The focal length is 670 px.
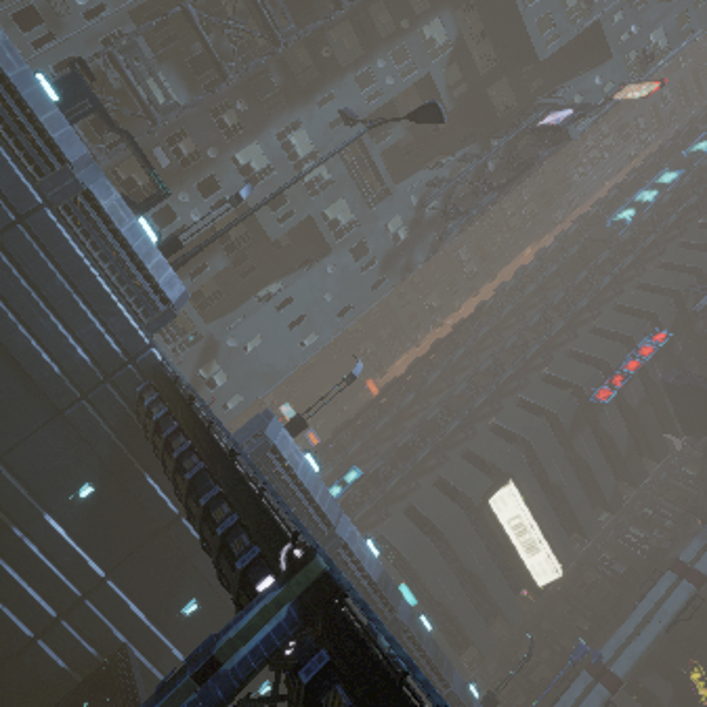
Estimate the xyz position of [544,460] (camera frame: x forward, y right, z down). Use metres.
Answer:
(52.10, 13.98, 7.35)

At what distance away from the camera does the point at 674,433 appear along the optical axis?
5968cm

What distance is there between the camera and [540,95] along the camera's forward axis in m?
45.8

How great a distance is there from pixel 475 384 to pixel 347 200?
2150 centimetres

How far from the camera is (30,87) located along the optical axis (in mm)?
19934

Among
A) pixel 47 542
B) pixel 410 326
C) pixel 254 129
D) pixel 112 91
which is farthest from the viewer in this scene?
pixel 410 326

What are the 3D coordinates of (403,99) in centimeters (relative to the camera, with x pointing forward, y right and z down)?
(4288, 337, -1714)

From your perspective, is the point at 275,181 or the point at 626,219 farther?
the point at 626,219

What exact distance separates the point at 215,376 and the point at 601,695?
31514 mm

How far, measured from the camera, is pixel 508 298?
66020 mm

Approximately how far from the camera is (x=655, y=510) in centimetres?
6710

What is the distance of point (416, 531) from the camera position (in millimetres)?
49681

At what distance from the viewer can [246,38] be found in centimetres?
3406

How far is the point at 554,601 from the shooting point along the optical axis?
65687 millimetres

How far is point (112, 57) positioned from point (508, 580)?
46424 mm

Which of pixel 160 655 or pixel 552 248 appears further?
pixel 552 248

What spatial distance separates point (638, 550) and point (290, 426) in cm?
4836

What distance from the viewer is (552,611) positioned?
6640 centimetres

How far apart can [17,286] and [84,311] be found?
2228mm

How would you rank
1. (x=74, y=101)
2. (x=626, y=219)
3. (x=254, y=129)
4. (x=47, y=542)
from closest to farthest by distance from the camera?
(x=74, y=101), (x=47, y=542), (x=254, y=129), (x=626, y=219)

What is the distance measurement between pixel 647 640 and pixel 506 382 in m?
19.2

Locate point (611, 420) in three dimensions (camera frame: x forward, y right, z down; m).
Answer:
(54.60, 19.99, 4.69)

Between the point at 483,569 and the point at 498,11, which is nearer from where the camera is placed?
the point at 498,11
